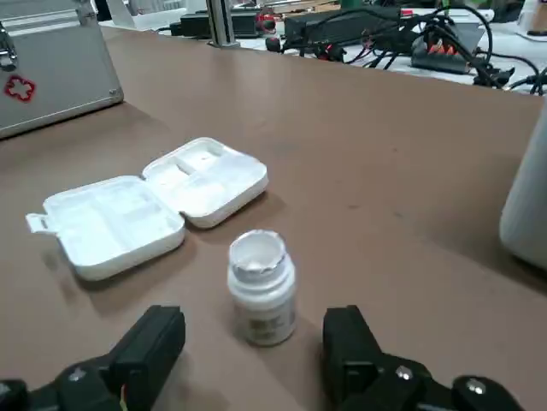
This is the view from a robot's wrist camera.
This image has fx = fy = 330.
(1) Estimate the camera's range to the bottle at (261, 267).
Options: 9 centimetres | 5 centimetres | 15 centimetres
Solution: 15 centimetres
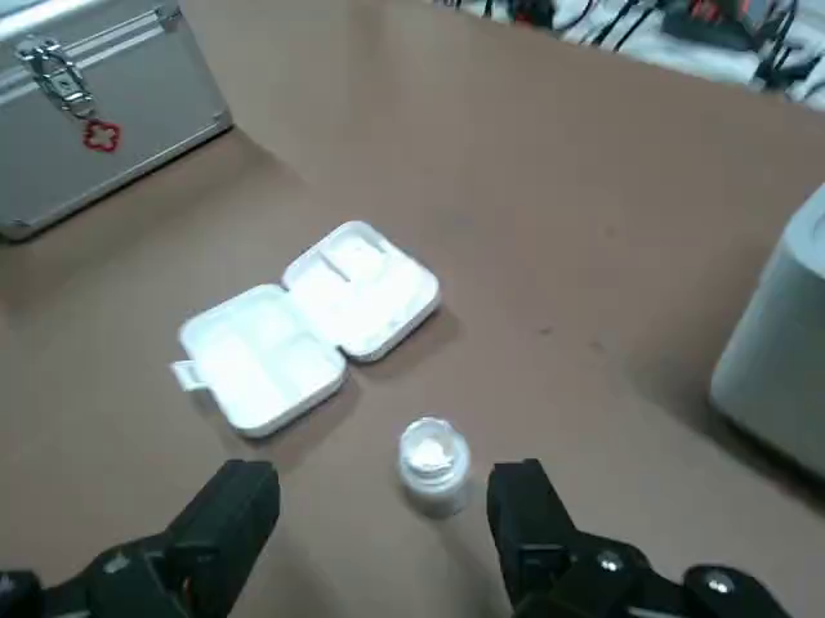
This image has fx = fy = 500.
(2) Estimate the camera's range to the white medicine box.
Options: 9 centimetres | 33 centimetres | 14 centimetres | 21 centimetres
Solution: 33 centimetres
